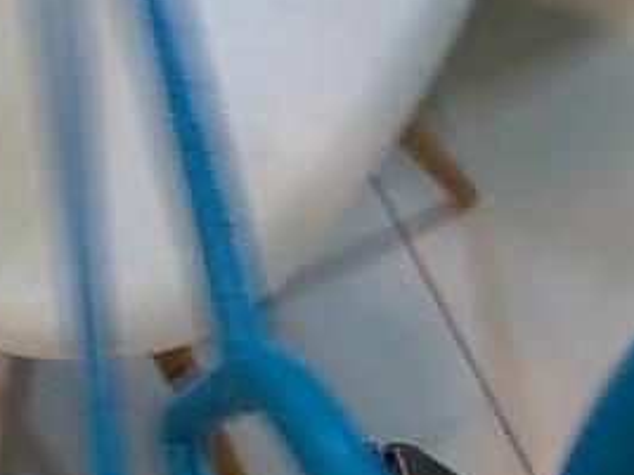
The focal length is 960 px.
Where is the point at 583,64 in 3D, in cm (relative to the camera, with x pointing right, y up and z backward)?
(25.5, 16.3, -94.7)

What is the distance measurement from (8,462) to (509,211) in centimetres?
51.2

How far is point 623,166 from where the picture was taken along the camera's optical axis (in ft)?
2.906

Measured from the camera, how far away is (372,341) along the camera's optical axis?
85.2 cm

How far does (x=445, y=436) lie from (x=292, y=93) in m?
0.425

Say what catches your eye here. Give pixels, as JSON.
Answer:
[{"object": "blue hanger", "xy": [256, 384]}]

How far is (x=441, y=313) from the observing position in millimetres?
854

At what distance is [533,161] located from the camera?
2.973 ft

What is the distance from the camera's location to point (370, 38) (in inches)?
19.07

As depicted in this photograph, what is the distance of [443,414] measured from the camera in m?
0.810

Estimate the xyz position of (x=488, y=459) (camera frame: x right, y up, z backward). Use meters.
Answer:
(0.143, -0.185, -0.784)

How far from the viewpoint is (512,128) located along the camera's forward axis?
928mm

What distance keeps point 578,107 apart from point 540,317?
21.8cm

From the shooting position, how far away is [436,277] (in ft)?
2.854
